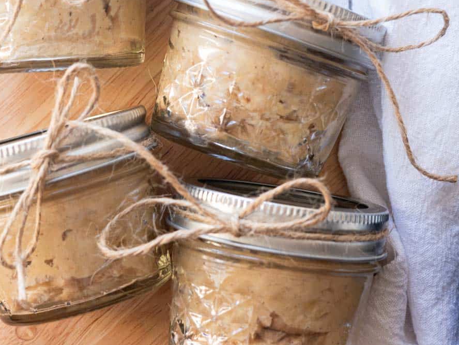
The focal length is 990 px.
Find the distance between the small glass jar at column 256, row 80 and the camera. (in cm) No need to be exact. 32 centimetres
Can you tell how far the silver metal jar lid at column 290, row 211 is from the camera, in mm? 318 millimetres
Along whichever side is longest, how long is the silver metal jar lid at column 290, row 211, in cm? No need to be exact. 7 centimetres
